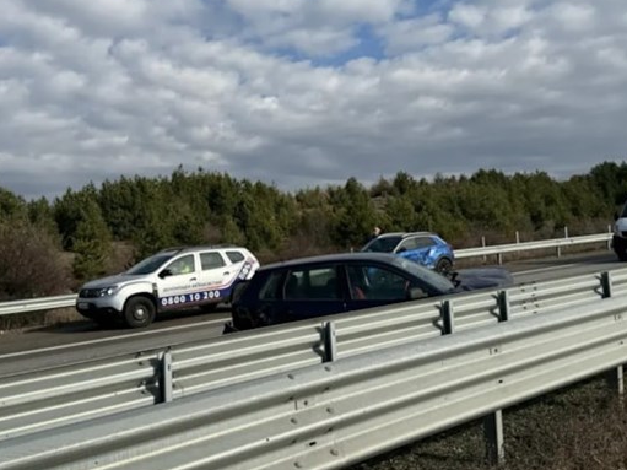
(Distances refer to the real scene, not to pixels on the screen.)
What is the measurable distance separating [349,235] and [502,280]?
36790 millimetres

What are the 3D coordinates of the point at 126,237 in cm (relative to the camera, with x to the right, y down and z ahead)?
(-1115, 15, 4849)

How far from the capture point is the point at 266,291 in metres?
9.46

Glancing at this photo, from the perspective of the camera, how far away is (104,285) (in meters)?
19.0

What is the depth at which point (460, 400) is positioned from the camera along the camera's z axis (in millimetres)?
4958

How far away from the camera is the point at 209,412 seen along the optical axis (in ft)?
11.8

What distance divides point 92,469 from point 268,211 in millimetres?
46159

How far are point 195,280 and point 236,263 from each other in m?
1.49

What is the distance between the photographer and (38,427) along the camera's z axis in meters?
3.33

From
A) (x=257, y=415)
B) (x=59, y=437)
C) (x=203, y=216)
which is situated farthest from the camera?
(x=203, y=216)

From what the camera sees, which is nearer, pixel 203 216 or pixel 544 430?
pixel 544 430

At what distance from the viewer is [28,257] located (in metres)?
24.5

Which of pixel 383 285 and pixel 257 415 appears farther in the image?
pixel 383 285

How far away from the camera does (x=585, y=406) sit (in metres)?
6.70

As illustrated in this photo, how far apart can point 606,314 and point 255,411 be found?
3663mm

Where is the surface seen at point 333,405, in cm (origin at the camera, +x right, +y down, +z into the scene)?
(10, 90, 425)

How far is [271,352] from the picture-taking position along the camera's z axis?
4561 millimetres

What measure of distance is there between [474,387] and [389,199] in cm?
4798

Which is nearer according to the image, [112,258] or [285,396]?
[285,396]

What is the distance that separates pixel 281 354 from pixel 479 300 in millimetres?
2179

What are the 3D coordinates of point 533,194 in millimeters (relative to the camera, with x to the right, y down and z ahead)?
(18743, -3454, 68788)

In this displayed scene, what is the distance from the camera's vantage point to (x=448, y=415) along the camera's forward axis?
4.87 meters

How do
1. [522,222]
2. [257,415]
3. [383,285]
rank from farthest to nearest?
[522,222], [383,285], [257,415]
